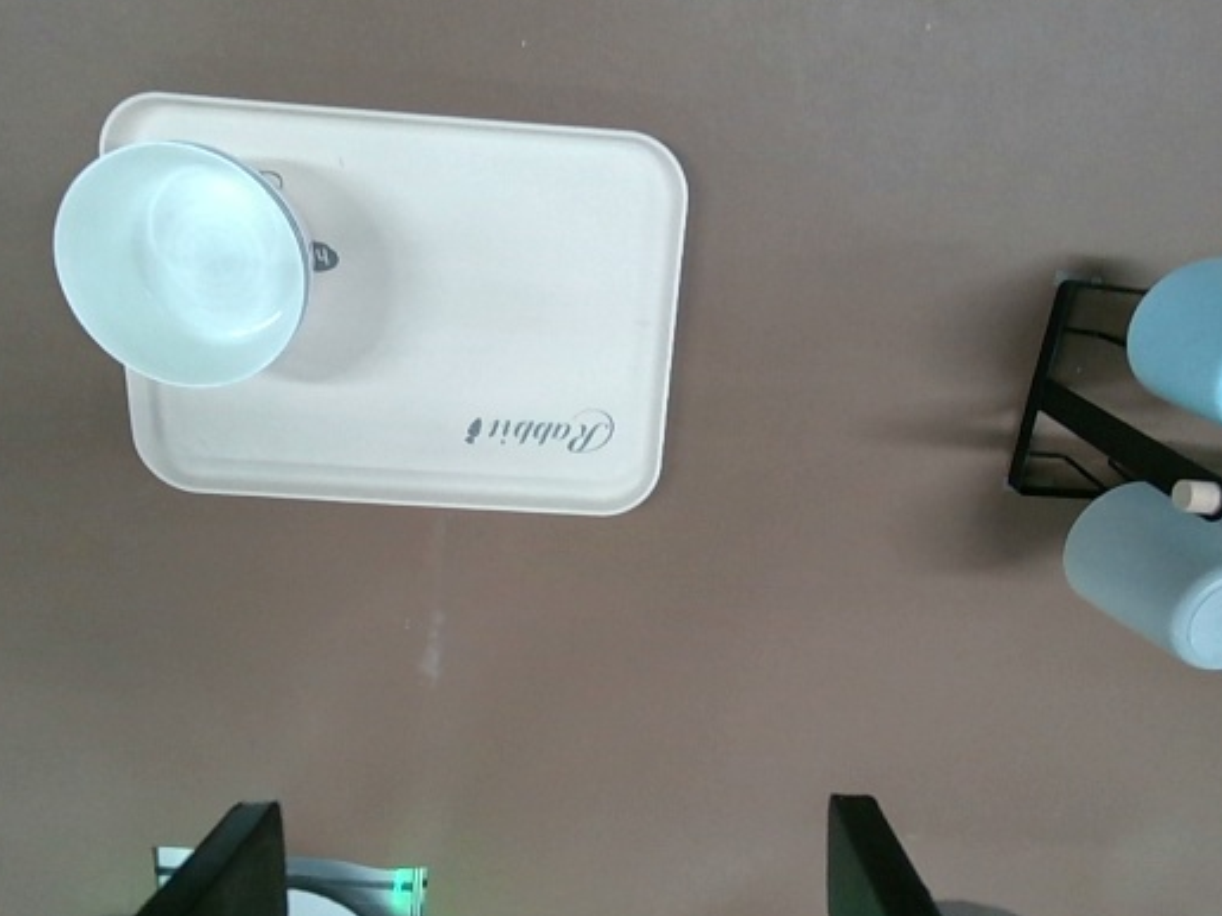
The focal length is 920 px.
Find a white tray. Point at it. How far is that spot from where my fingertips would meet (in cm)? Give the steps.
Where the fingertips would meet: pixel (562, 816), depth ≈ 16.4 cm
White tray: pixel (478, 361), depth ≈ 52.9 cm
Forward = object depth - fingertip depth = 52.9 - 16.4 = 36.5 cm
Right of the fingertips ≈ -7.1 cm
Down from the fingertips ≈ -12.4 cm
Distance = √(forward² + right² + down²) = √(36.5² + (-7.1)² + (-12.4)²) = 39.2 cm
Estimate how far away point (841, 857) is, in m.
0.14
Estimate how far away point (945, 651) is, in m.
0.62
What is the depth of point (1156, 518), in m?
0.45
